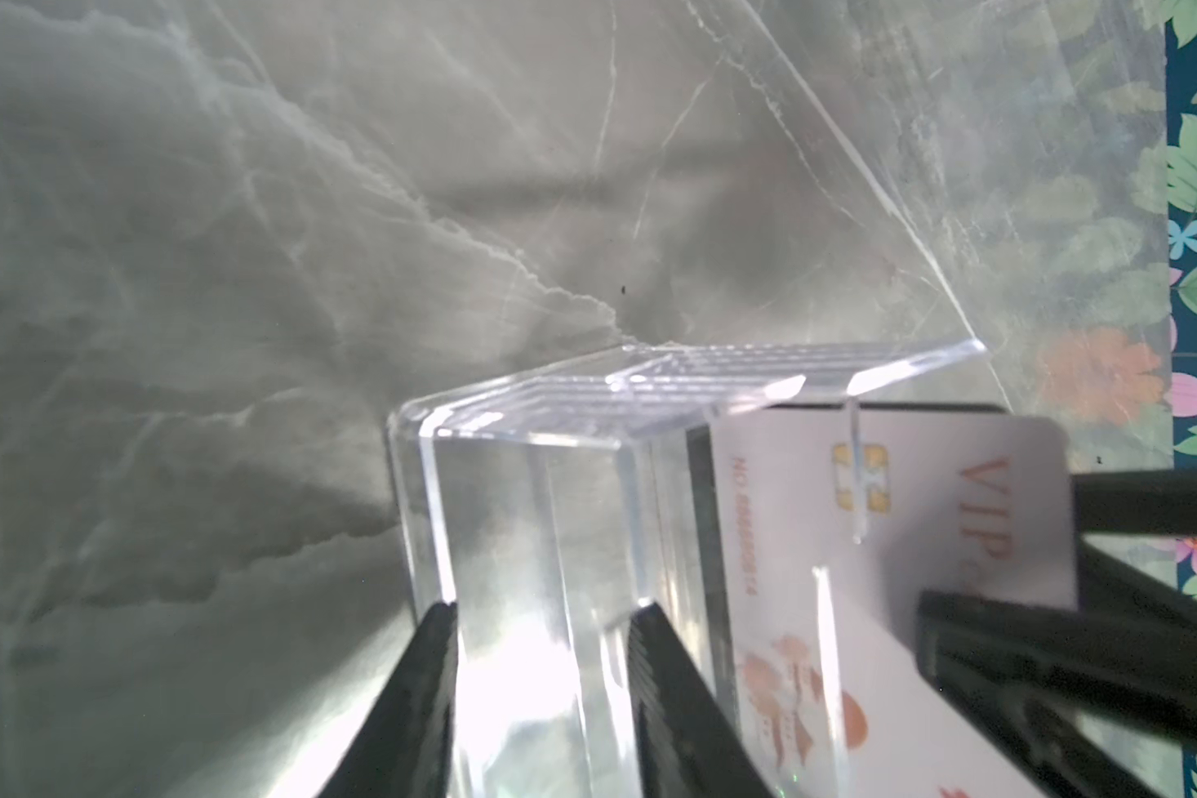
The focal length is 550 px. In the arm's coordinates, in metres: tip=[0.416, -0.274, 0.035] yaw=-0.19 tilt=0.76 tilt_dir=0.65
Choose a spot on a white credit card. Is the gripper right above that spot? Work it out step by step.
White credit card: at (962, 488)
Going straight down, the gripper lands at: (487, 592)
Offset right in the picture ≈ 0.051 m
Offset up in the picture ≈ 0.025 m
Picture right, in the arm's axes = (cos(yaw), sin(yaw)) = (cos(-0.19), sin(-0.19)) = (0.982, -0.189)
Picture up, in the arm's axes = (-sin(yaw), cos(yaw)) = (0.189, 0.982)
Move = offset right · picture right + offset up · picture up = 0.051 · (0.982, -0.189) + 0.025 · (0.189, 0.982) = (0.055, 0.015) m
New position = tip + move = (0.416, -0.274) + (0.055, 0.015) = (0.471, -0.259) m
Length of the move = √(0.055² + 0.015²) = 0.057 m
Lined up (within 0.02 m)? 0.057 ≥ 0.02, so no
